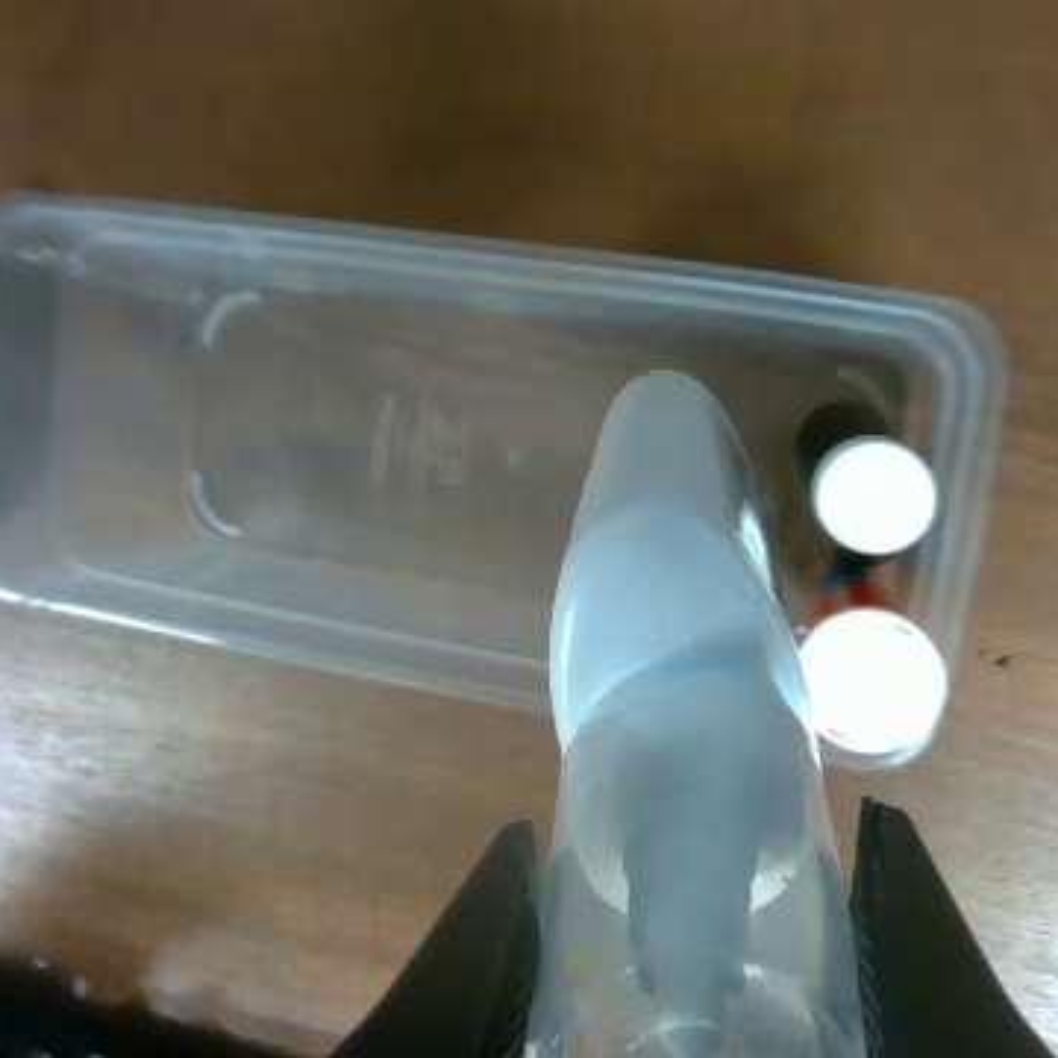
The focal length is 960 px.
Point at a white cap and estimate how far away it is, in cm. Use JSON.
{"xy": [874, 483], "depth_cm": 24.4}
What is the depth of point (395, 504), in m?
0.392
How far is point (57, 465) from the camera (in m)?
0.417
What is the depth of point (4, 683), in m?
0.434
